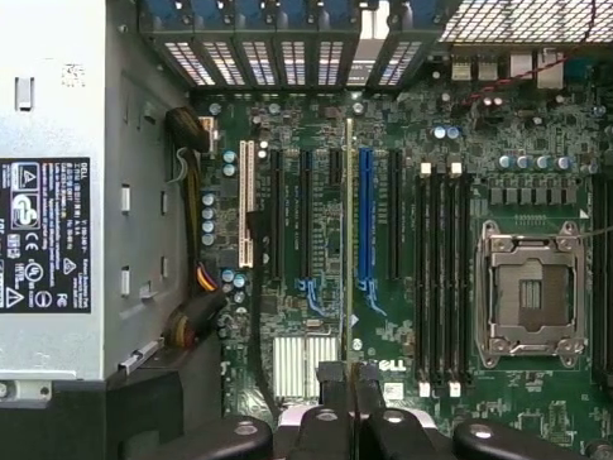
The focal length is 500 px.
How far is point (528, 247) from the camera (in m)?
0.346
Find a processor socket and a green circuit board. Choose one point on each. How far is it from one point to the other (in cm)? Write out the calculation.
Processor socket: at (531, 277), depth: about 34.7 cm
Green circuit board: at (326, 312), depth: about 35.1 cm
Offset in the image plane: about 14.6 cm
Depth offset = 35.1 - 34.7 = 0.4 cm
Straight-line distance = sqrt(offset in the image plane^2 + depth offset^2) = sqrt(14.6^2 + 0.4^2) = 14.6 cm
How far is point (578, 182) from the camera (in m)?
0.348
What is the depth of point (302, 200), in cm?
34.3
